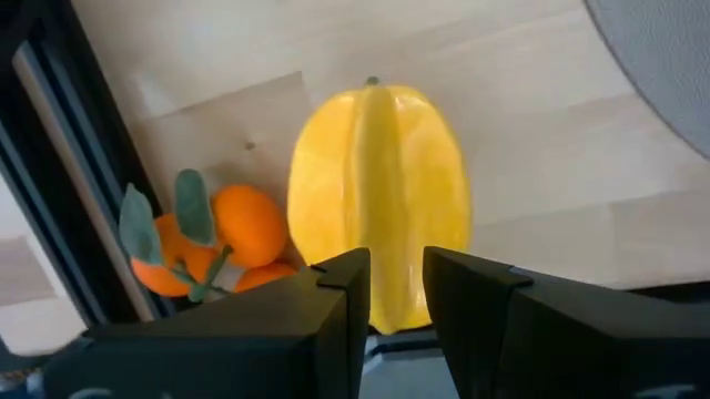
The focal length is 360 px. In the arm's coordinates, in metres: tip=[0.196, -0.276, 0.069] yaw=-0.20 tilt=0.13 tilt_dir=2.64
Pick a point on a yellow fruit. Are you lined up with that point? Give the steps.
Yellow fruit: pixel (381, 195)
Spot straight below the gripper: (392, 248)
Gap right in the picture ~ -0.005 m
Gap up in the picture ~ 0.017 m
Picture right, in the arm's axes = (cos(yaw), sin(yaw)) = (cos(-0.20), sin(-0.20)) = (0.980, -0.199)
Picture up, in the arm's axes = (-sin(yaw), cos(yaw)) = (0.199, 0.980)
Move = gap right * picture right + gap up * picture up = -0.005 * (0.980, -0.199) + 0.017 * (0.199, 0.980) = (-0.002, 0.018) m
New position = tip + move = (0.196, -0.276) + (-0.002, 0.018) = (0.194, -0.258) m
Distance to move = sqrt((-0.002)**2 + 0.018**2) = 0.018 m
Lined up (within 0.02 m)? 0.018 < 0.02, so yes
